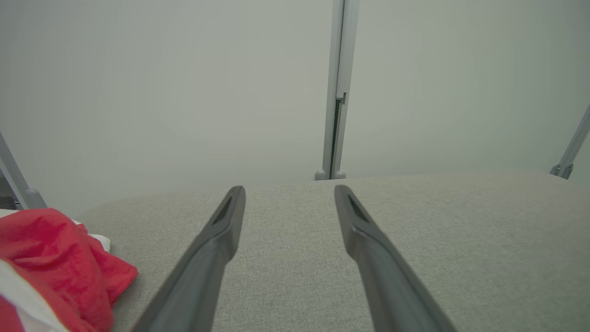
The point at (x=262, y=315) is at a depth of 211 mm.
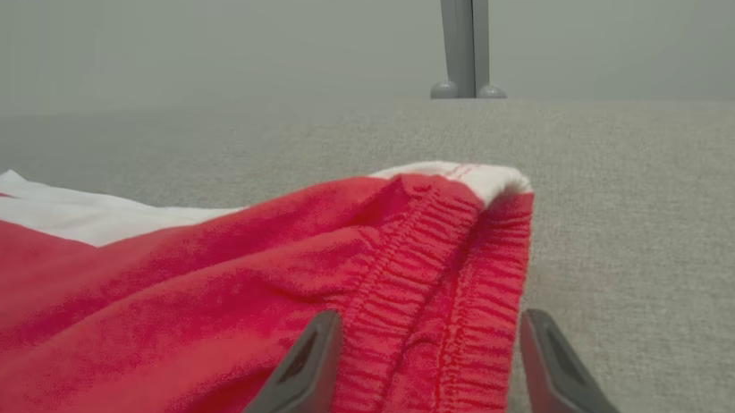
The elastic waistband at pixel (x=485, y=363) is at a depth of 101 mm.
